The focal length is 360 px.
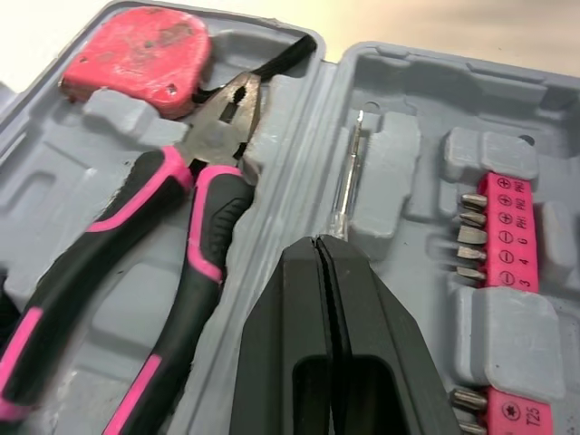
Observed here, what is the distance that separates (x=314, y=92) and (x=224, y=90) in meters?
0.040

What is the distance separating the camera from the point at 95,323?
0.381 ft

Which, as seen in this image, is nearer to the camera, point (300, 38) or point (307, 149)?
point (307, 149)

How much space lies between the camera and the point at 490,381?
99 millimetres

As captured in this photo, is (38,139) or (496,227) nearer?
(496,227)

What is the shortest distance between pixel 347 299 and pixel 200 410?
0.061 metres

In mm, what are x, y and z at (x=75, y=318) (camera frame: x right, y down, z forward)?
(-71, 32, 115)

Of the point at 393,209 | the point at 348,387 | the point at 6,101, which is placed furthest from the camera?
the point at 6,101

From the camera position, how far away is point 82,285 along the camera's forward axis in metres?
0.115

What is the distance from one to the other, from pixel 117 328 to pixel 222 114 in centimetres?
9.2

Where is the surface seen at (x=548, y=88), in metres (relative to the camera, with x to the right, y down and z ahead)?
(0.115, -0.059, 0.158)

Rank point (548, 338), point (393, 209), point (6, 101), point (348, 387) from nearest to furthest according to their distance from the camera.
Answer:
point (348, 387)
point (548, 338)
point (393, 209)
point (6, 101)

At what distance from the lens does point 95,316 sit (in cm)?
11.7

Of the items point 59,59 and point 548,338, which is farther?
point 59,59

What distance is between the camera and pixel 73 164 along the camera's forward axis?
147 mm

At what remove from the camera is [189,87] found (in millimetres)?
160

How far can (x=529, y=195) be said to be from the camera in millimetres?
131

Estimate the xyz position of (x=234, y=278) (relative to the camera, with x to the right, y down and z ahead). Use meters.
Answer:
(-0.019, 0.019, 0.116)

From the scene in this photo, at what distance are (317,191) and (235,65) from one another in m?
0.096

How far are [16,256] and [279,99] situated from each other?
4.65 inches

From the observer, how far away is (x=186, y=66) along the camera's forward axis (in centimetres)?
16.3

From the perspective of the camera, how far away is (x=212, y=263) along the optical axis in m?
0.119

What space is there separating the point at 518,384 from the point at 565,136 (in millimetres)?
116
